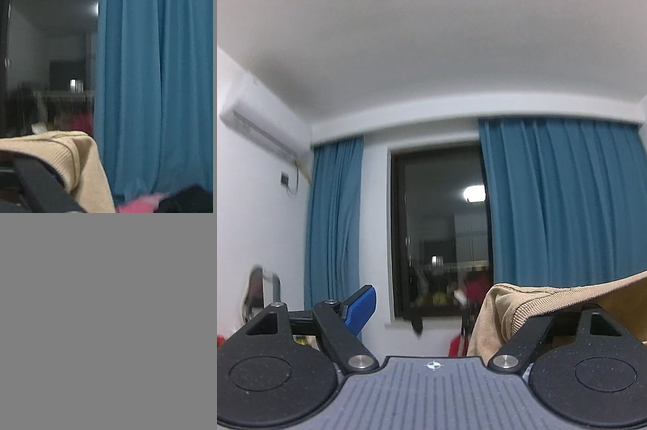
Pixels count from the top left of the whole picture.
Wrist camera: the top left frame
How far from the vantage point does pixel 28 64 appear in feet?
6.599

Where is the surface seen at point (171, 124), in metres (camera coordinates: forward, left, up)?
(1.753, -0.395, -0.114)

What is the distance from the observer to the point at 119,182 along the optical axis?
1.731 m

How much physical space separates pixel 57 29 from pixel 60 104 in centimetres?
52.4

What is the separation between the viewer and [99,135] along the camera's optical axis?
1.719 meters

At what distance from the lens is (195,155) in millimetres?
1752

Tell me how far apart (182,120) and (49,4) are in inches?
48.45

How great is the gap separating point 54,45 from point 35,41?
0.497 feet

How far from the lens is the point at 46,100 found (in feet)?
6.555

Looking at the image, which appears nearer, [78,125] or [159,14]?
[159,14]

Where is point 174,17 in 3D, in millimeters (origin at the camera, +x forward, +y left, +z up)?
(1714, -418, 558)

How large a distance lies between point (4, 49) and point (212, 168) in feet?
5.446

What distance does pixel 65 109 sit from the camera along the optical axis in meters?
1.979

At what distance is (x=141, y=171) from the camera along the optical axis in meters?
1.749

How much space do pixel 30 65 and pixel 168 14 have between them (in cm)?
101.9

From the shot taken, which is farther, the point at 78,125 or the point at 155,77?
the point at 78,125

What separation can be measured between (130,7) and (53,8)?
60.7cm

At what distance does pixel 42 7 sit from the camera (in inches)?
78.25

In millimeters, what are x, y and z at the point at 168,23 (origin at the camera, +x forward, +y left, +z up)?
(1704, -377, 515)

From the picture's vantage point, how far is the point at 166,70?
172.8 centimetres
